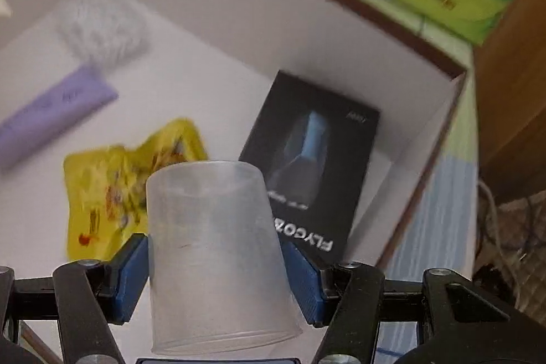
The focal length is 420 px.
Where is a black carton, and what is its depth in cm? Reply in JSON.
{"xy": [309, 141], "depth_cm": 26.2}
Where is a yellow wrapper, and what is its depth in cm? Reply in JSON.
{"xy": [106, 179], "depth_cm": 27.4}
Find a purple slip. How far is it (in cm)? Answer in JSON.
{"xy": [85, 91], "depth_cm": 31.7}
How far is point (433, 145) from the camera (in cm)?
19.2
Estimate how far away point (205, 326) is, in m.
0.106
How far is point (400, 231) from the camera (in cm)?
16.6
